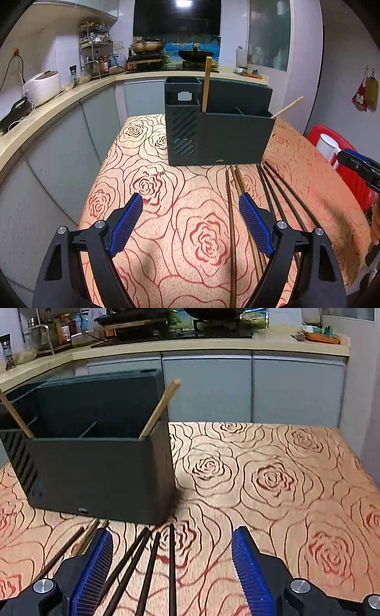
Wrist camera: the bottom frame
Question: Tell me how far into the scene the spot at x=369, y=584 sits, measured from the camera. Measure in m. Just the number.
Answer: 0.210

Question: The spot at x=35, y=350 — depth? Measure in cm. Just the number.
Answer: 120.0

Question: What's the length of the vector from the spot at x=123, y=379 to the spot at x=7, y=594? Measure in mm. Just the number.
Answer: 265

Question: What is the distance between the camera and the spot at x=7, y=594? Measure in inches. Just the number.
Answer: 8.6

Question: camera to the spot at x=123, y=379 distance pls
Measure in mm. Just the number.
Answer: 265

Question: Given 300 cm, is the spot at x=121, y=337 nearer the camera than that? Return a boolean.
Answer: true

